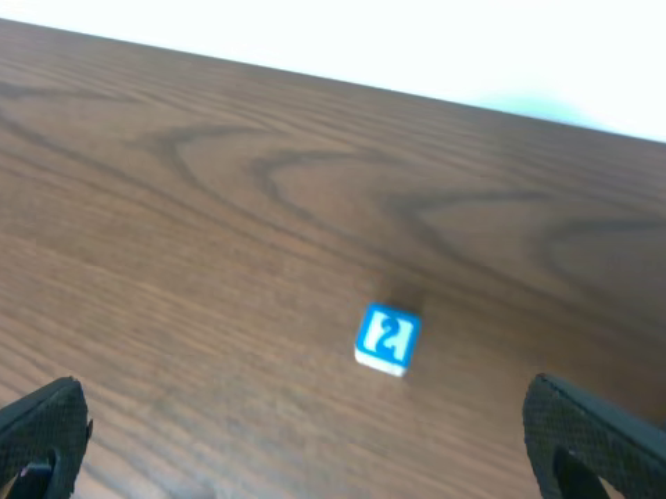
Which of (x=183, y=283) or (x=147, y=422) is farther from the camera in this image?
(x=183, y=283)

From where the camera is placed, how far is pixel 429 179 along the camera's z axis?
1.082 feet

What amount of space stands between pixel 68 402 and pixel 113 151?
314 millimetres

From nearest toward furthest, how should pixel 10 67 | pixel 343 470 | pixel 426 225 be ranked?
pixel 343 470, pixel 426 225, pixel 10 67

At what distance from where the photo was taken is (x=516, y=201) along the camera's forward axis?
319mm

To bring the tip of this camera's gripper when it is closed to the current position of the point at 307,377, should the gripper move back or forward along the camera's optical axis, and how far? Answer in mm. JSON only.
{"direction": "forward", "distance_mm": 180}

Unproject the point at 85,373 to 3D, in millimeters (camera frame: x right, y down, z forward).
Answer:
(-161, 81, 279)

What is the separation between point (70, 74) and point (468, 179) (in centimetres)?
36.1

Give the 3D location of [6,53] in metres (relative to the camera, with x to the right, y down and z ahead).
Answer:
(-0.317, -0.191, 0.409)

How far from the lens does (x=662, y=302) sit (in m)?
0.29

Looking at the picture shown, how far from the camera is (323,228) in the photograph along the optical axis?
0.32 m

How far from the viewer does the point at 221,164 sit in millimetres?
343

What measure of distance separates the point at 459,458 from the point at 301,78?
0.30m

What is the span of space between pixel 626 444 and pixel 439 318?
22.1cm

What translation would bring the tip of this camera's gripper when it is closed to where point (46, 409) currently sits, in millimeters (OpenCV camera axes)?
(-46, -4, -14)

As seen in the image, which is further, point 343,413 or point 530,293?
point 530,293

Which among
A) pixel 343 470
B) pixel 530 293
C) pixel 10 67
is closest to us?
pixel 343 470

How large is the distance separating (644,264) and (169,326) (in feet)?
1.00

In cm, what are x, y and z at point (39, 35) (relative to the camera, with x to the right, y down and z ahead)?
(-28.9, -21.2, 41.8)

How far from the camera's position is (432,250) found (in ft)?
1.01

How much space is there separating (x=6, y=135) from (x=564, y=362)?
459 mm

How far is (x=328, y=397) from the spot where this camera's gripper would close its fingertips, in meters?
0.18

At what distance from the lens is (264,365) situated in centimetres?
27.8

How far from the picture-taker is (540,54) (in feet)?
1.03

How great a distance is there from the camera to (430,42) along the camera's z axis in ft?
1.08

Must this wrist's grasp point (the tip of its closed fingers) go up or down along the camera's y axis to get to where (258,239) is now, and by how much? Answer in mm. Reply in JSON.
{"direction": "up", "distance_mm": 42}

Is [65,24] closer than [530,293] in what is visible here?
No
